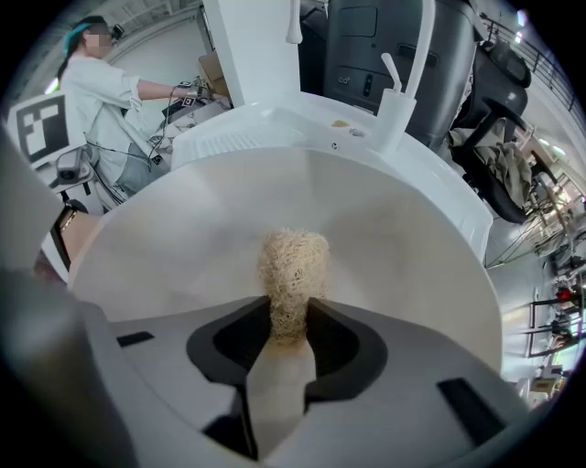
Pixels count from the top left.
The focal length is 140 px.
Seen from the camera, which is farther off, the spot at pixel x=352, y=154 or the spot at pixel x=300, y=239?
Answer:
The spot at pixel x=352, y=154.
Tell me the distance from the viewpoint to the spot at pixel x=327, y=334.
Answer:
75 mm.
Find the distance between the spot at pixel x=218, y=173 and the camera.
Answer:
118 mm.
